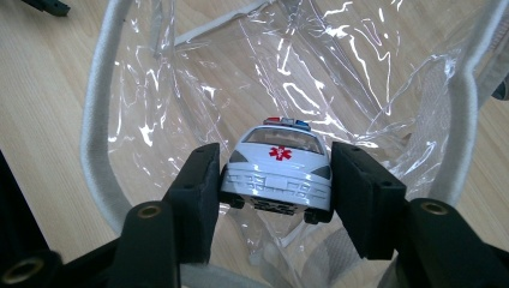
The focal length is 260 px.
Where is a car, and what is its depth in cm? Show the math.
Position in the image: (276, 174)
Opposite edges: (231, 156), (331, 177)
Size in pixels = sqrt((331 - 231)**2 + (177 - 156)**2) = 102 px
Real size ~ 3.9 cm
Distance = focal length * real size / size in pixels = 260 * 3.9 / 102 = 9.9 cm
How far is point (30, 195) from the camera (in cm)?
24.7
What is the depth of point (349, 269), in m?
0.257
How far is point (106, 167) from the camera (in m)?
0.100
